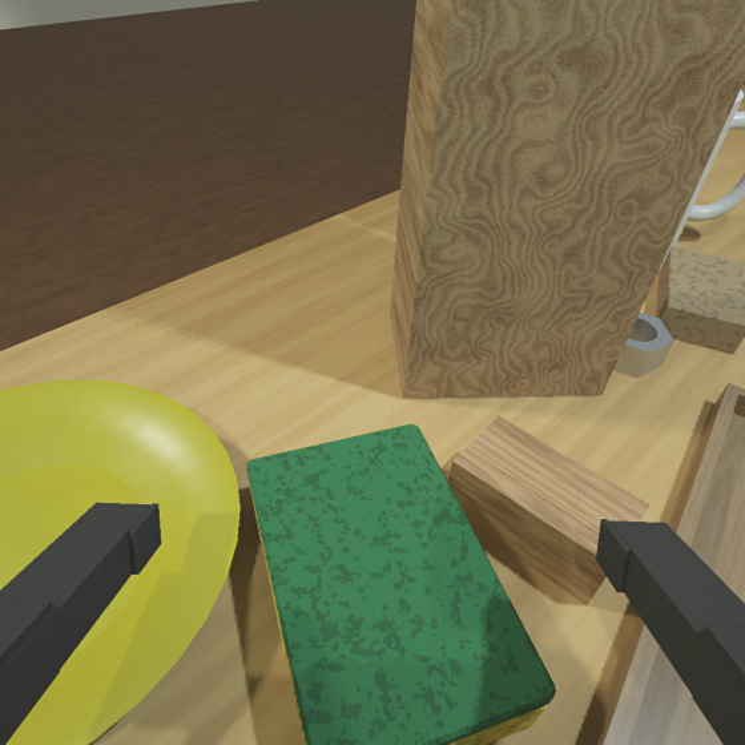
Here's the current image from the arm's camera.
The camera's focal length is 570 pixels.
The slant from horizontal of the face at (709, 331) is 90 deg.
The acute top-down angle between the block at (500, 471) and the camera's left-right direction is 41 deg.
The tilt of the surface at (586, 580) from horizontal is 90 deg.
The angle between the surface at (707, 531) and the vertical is 90 deg.
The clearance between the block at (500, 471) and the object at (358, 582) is 0.5 centimeters.
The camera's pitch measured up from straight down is 48 deg.
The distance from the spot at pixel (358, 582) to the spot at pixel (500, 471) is 6.5 centimeters.
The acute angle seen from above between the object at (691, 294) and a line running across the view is 67 deg.
